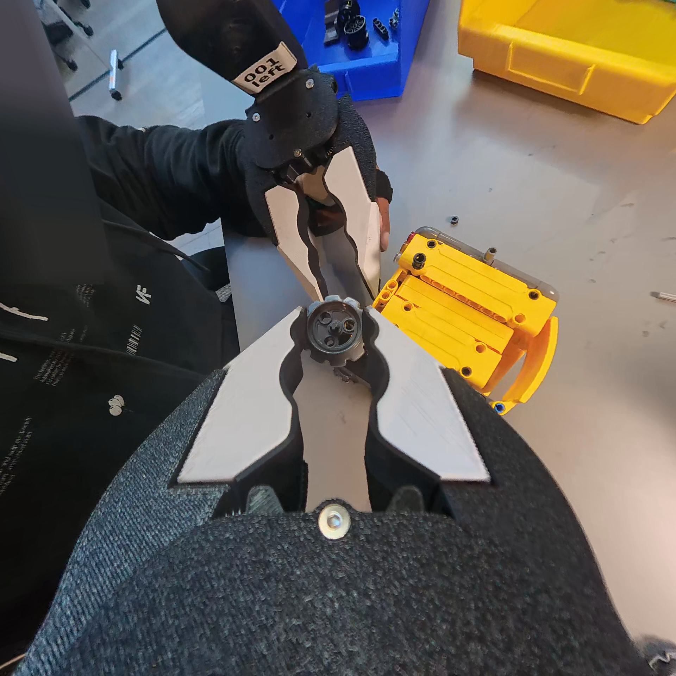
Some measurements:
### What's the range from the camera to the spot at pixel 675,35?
About 26.5 cm.

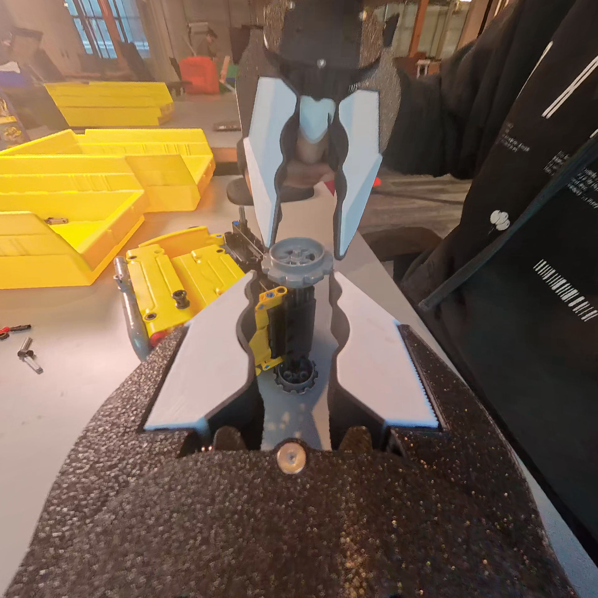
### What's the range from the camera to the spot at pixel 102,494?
About 5.0 cm.

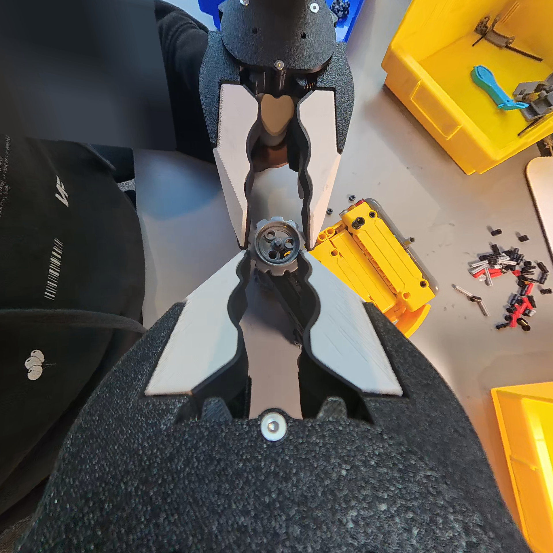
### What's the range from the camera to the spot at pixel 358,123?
About 33.3 cm.

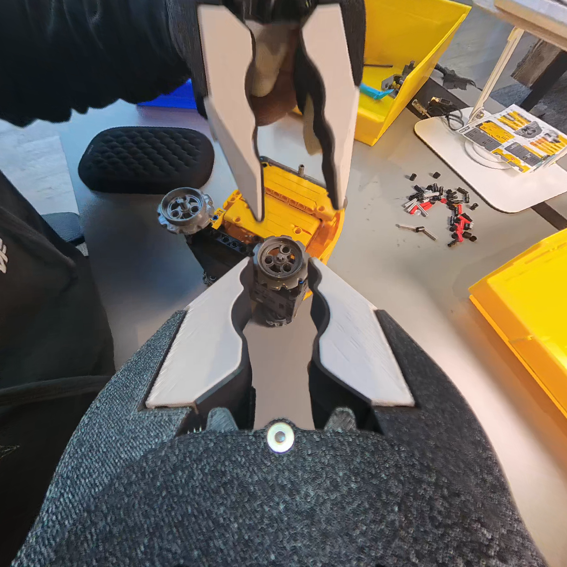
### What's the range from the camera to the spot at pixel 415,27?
About 44.9 cm.

